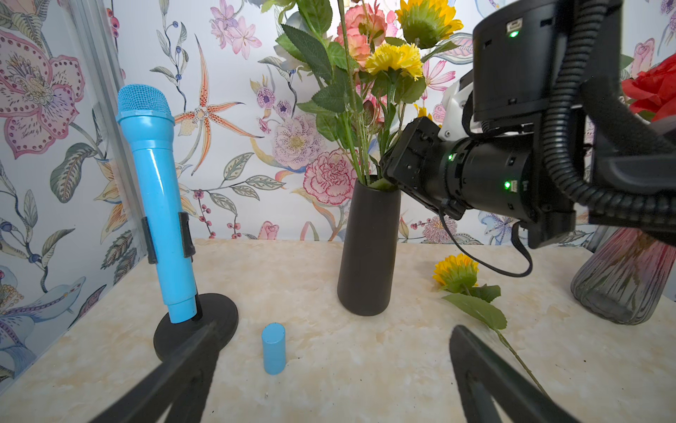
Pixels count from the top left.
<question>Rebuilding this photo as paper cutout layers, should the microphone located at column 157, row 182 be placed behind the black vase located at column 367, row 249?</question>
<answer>no</answer>
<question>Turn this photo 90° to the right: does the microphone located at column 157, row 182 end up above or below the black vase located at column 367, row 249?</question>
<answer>above</answer>
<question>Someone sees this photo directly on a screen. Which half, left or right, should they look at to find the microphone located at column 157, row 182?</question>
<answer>left</answer>
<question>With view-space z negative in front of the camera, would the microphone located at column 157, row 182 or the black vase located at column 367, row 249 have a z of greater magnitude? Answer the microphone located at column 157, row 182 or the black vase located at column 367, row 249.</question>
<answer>the black vase</answer>
